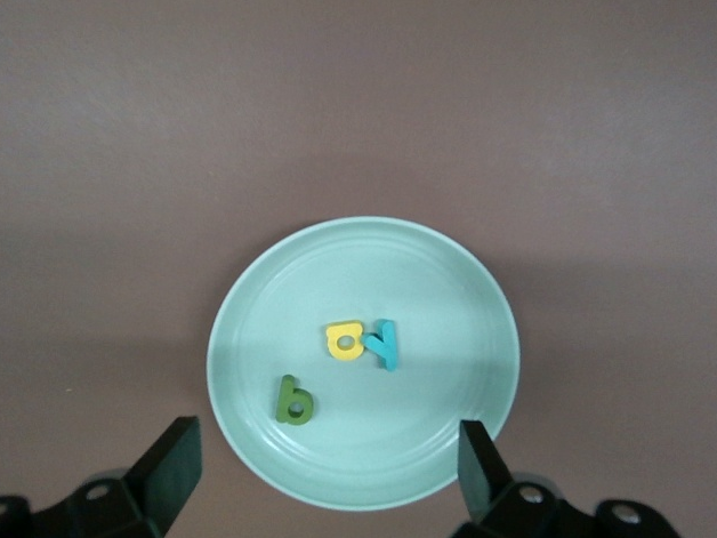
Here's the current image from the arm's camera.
> How far back from the lens is the point at (476, 494)?
12.4 cm
> How far back from the lens is the point at (56, 122)?
26.6 cm
> How far back from the lens is the green plate at (462, 279)?
28.2 cm
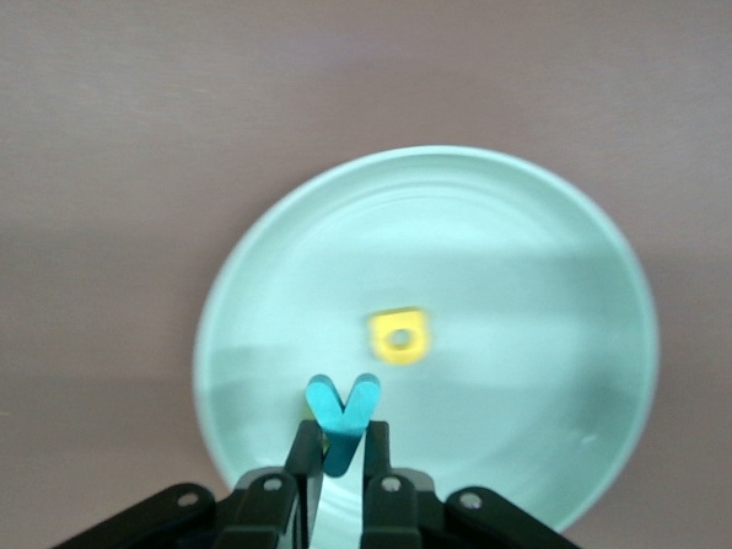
> How far back from the lens is the point at (706, 111)?
21.1 cm
> How far back from the lens is the green plate at (534, 290)?
21.7 cm
> How far back from the lens is the point at (631, 350)?
20.9 cm
